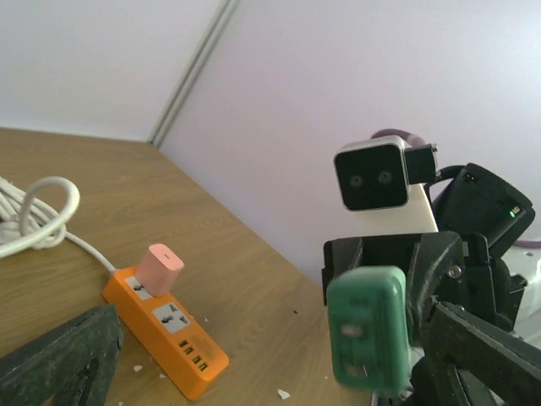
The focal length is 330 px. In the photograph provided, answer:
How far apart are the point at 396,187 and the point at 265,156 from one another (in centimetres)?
59.2

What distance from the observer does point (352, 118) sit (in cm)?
70.6

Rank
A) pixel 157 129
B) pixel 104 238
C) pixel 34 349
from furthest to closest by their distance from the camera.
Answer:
pixel 157 129
pixel 104 238
pixel 34 349

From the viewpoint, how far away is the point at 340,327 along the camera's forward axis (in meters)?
0.125

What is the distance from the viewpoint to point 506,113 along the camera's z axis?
60.2 centimetres

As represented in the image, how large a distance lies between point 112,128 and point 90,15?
0.252 metres

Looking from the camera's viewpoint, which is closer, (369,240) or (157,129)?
(369,240)

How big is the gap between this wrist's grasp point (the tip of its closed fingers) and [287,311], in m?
0.494

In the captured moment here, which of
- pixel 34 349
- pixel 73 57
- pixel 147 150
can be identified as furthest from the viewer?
pixel 147 150

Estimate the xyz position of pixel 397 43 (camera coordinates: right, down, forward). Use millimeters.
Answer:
(257, -326, 658)

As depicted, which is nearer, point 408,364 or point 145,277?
point 408,364

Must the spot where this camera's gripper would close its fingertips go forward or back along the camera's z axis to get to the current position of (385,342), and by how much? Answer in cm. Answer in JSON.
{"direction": "forward", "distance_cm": 2.2}

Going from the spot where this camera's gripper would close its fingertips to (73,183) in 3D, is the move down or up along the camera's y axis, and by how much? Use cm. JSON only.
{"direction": "up", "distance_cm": 7.1}

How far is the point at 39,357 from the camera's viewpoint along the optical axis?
0.069m

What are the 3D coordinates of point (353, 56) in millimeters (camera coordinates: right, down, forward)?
(177, -315, 692)

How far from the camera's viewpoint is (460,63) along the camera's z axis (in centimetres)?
62.2

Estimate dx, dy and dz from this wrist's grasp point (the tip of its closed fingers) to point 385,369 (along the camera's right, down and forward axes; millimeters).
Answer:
(41, 24, 23)

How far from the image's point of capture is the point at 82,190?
20.06 inches

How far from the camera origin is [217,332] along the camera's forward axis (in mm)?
428

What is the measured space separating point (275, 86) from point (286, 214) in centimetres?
29.5

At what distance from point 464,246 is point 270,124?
2.055 feet

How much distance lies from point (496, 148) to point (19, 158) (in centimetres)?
80.5

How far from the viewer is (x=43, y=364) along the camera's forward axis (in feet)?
0.230

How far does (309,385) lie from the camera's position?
447mm

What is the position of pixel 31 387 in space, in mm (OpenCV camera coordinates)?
(-49, 37, 67)

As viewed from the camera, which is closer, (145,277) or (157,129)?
(145,277)

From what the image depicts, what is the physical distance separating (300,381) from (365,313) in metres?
0.379
